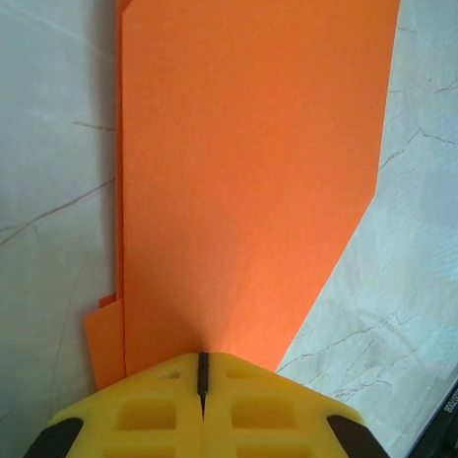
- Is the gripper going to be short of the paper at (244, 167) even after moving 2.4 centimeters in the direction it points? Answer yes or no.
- No
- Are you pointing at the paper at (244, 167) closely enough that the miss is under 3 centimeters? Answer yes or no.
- No
